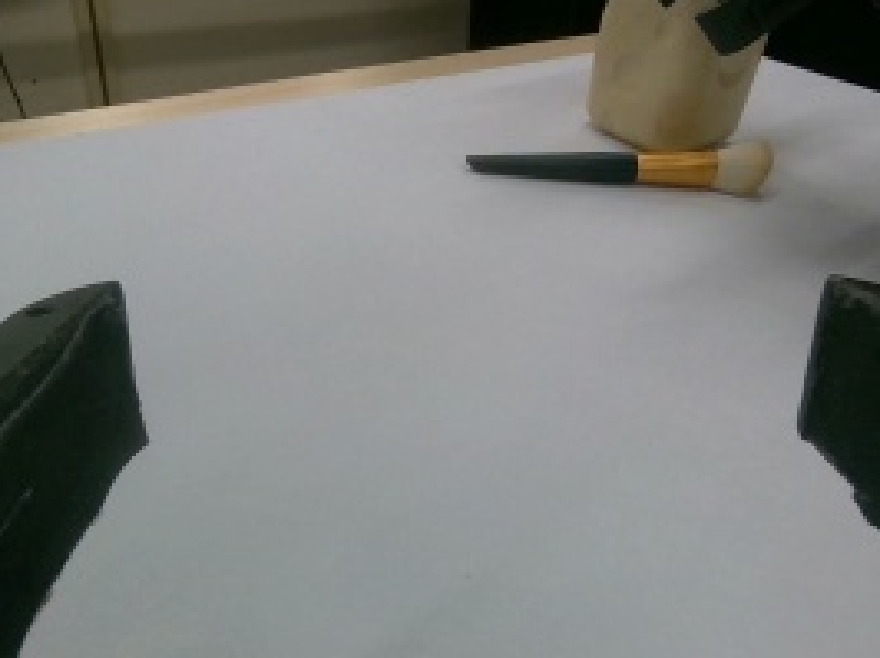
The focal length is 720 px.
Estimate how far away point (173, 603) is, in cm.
18.7
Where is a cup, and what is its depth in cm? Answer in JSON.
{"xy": [666, 97], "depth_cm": 43.5}
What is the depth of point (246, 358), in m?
0.271
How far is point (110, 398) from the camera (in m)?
0.087
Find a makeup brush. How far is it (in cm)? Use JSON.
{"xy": [729, 170], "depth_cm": 40.8}
